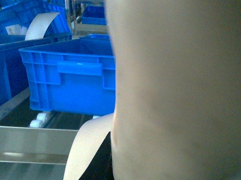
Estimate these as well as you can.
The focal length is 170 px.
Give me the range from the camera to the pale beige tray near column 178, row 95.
approximately 46 mm
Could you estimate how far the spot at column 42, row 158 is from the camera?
approximately 377 mm
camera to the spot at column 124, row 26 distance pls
approximately 49 mm
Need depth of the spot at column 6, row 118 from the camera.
approximately 408 mm
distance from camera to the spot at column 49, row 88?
approximately 413 mm
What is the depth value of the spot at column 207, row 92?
approximately 44 mm
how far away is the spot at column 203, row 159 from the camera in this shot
approximately 51 mm
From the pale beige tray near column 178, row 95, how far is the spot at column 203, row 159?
approximately 23 mm
